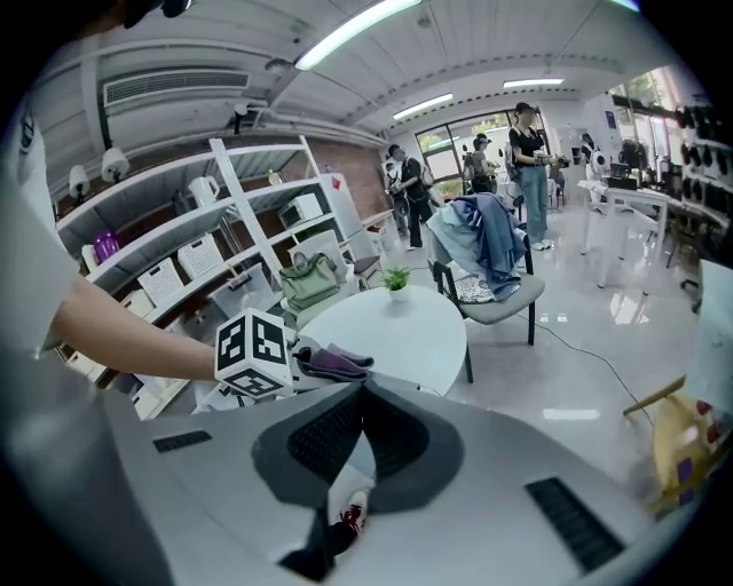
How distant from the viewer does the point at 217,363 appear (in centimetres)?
14.9

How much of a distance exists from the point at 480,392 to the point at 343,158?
4.072m

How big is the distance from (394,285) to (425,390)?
285 millimetres

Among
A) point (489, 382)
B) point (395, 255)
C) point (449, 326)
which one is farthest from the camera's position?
point (395, 255)

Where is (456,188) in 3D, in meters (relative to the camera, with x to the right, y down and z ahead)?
(2.576, -3.097, 4.141)

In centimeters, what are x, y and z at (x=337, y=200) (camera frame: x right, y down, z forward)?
(-35.8, -117.9, 195.7)

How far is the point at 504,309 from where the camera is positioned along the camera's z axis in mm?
562

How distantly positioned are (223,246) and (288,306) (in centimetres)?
103.1

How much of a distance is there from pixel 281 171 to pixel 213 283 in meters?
1.674

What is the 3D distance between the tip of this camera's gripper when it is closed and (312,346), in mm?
190

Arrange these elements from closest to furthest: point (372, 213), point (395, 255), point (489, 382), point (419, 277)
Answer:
point (489, 382) → point (419, 277) → point (395, 255) → point (372, 213)

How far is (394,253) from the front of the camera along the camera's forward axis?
3.150 meters

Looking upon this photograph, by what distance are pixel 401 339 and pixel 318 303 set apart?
1.016 metres

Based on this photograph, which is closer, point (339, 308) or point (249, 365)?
point (249, 365)

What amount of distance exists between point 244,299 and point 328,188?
5.032 feet

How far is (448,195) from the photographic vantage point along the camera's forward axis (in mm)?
4372

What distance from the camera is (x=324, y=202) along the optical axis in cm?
183.6

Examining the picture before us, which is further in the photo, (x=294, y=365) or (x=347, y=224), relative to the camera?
(x=347, y=224)

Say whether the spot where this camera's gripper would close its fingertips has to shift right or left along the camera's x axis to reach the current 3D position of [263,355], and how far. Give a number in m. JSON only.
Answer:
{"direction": "left", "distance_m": 0.100}

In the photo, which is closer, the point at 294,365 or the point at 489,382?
the point at 294,365

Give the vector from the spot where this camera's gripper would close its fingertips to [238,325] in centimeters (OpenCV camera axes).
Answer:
(-13.3, -2.1, 5.7)

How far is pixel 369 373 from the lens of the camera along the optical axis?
0.981ft

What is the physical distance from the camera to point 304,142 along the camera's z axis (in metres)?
1.464

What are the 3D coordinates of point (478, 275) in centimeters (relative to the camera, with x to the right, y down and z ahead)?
(57.0, -10.8, 78.8)

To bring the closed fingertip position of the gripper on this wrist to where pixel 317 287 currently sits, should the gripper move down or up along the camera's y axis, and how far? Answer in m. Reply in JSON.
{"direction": "up", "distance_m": 0.118}

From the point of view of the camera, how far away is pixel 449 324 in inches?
13.47

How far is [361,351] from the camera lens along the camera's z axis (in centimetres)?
37.5
